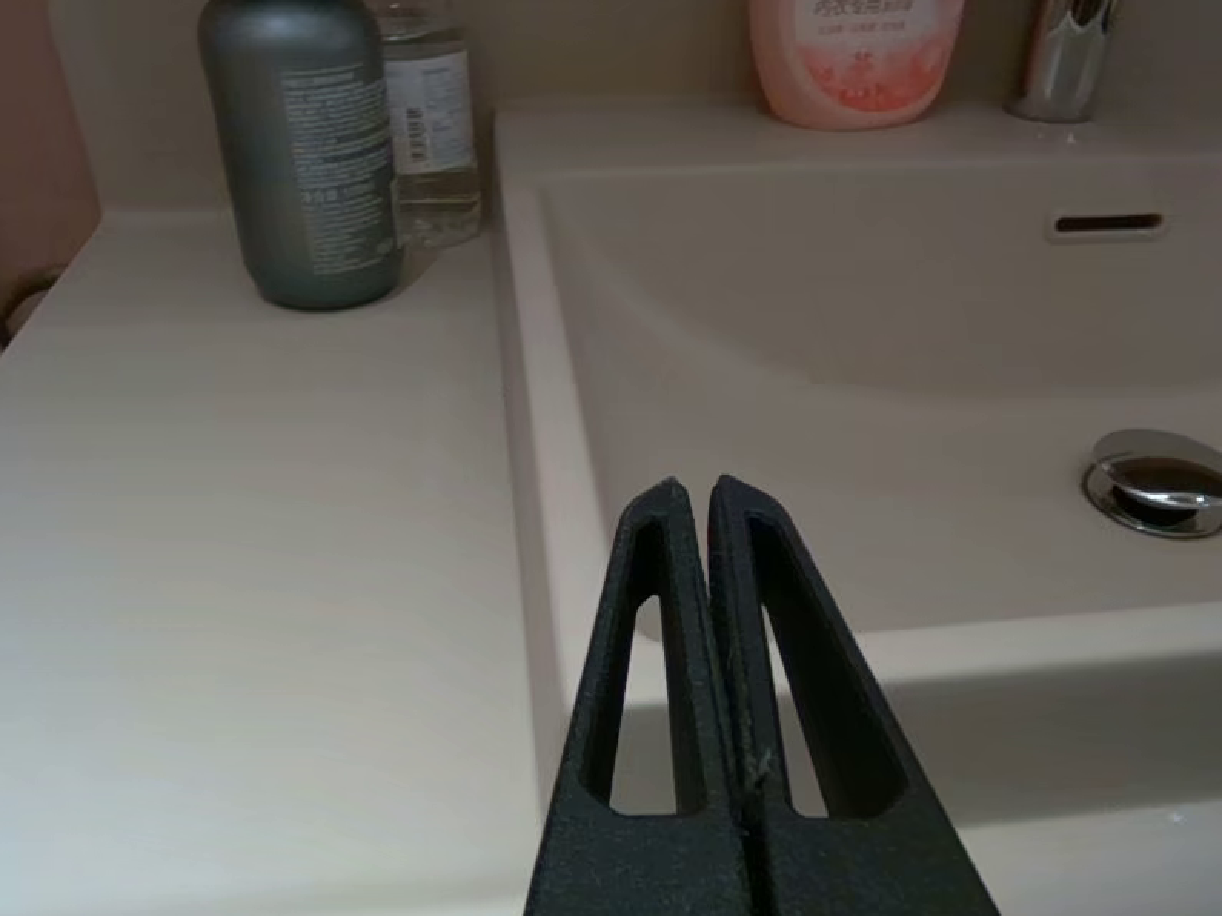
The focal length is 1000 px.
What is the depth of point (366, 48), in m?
0.420
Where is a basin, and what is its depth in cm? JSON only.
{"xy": [858, 318], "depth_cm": 51.1}
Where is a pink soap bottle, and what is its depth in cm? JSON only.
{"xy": [850, 46], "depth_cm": 49.3}
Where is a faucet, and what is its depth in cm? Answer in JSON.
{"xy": [1056, 96], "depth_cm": 52.9}
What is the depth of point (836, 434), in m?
0.500
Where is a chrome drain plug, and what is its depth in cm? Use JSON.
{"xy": [1165, 484], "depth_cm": 46.0}
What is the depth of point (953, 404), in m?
0.530
